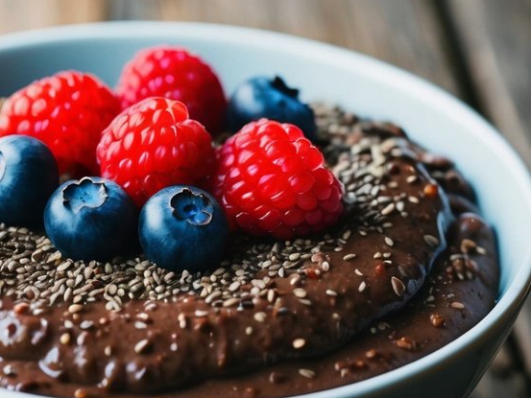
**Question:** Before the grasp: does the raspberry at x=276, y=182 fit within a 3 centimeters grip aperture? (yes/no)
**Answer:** yes

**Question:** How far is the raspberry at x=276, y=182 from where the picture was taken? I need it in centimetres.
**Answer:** 32.1

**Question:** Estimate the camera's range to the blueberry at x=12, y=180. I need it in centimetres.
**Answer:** 32.5

